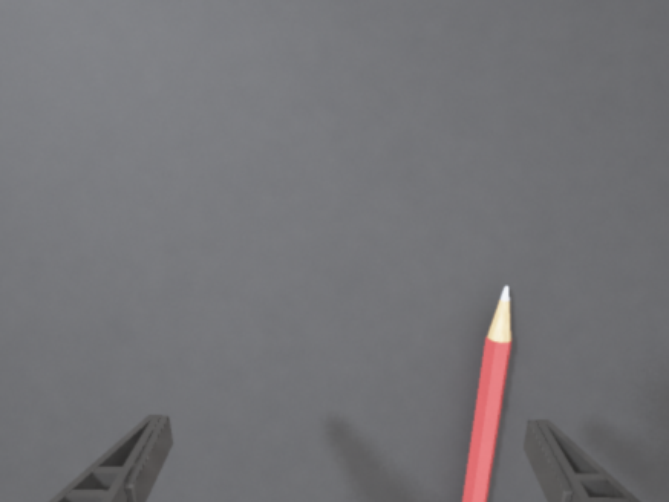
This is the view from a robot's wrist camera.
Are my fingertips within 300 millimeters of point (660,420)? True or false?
True.
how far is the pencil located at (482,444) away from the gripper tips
99 millimeters.
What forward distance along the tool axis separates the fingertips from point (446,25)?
93 millimeters.
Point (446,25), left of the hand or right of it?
Right.
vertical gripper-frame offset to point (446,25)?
110 millimeters up.
